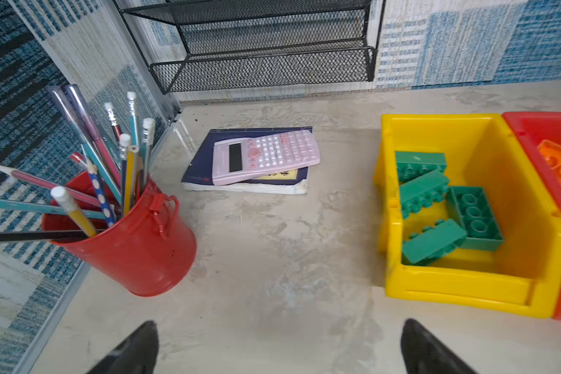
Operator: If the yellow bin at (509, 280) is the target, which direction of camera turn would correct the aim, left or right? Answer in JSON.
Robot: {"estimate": "right"}
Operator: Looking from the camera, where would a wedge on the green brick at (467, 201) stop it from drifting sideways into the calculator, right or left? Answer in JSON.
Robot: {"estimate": "left"}
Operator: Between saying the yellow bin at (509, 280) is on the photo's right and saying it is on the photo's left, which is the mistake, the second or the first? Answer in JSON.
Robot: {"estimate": "the second"}
